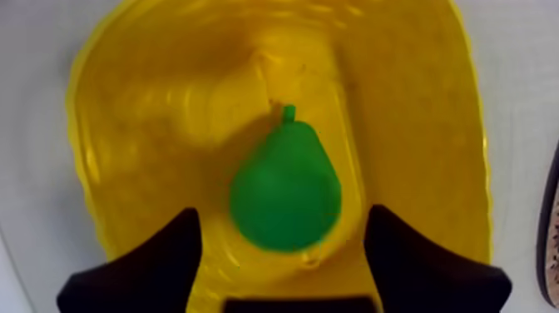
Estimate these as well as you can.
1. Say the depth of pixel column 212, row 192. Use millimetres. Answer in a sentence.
I'd estimate 224 millimetres.
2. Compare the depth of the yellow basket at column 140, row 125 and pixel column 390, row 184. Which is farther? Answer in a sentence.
I think pixel column 390, row 184.
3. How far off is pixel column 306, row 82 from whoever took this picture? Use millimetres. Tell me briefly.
Maybe 218 millimetres.
